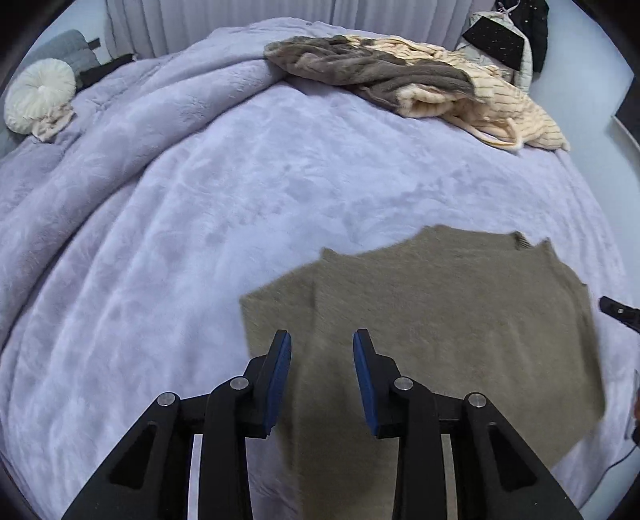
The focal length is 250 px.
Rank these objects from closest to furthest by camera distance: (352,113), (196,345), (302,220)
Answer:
(196,345) → (302,220) → (352,113)

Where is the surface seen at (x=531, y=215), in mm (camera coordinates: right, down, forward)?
(307, -83, 260)

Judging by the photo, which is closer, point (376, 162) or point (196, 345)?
point (196, 345)

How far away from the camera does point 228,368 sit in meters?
0.17

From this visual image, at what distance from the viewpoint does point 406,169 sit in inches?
10.61

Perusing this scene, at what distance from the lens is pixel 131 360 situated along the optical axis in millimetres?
155

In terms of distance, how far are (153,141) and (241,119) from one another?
135 mm

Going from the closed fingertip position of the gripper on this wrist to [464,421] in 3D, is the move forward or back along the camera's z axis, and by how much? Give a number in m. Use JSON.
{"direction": "back", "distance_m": 0.071}

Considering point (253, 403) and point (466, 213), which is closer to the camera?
point (253, 403)

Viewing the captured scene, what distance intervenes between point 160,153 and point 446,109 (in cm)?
47.3

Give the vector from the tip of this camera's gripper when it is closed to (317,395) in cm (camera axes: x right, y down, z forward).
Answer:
(-0.3, 5.1, 2.7)

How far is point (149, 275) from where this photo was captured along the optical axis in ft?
0.61

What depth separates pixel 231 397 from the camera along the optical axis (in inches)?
2.67

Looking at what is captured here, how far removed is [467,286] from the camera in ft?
0.69

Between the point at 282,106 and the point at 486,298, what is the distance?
0.39 meters

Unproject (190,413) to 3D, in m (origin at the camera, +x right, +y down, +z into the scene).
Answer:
(-0.044, 0.047, 0.065)

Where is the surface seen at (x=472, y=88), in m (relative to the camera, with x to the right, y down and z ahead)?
(0.239, -0.292, 0.256)

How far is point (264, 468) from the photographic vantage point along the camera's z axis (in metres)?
0.14

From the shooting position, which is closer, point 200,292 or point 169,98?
point 200,292

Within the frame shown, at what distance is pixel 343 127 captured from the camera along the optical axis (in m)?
0.30

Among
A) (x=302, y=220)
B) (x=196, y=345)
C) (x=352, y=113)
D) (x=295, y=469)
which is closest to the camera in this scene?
(x=295, y=469)

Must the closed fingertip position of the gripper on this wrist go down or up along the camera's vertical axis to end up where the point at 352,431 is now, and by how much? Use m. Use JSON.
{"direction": "down", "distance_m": 0.077}

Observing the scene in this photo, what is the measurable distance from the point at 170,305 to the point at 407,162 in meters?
0.30

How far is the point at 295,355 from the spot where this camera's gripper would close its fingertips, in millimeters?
52

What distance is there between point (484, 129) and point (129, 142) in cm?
60.3

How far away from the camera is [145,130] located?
0.23m
